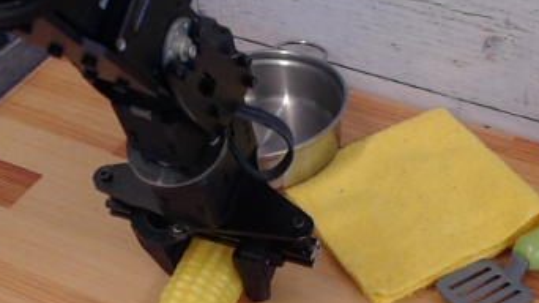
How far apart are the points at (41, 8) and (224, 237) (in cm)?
20.0
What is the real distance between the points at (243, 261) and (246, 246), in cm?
0.6
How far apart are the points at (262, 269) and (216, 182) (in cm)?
4.9
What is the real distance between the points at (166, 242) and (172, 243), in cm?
0.8
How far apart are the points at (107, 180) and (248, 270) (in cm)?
7.4
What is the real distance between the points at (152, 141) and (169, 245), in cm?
9.8
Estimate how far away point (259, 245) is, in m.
0.416
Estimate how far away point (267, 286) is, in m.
0.436
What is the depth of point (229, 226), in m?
0.406
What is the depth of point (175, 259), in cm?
46.0
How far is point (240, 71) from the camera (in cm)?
35.6
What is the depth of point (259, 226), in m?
0.404
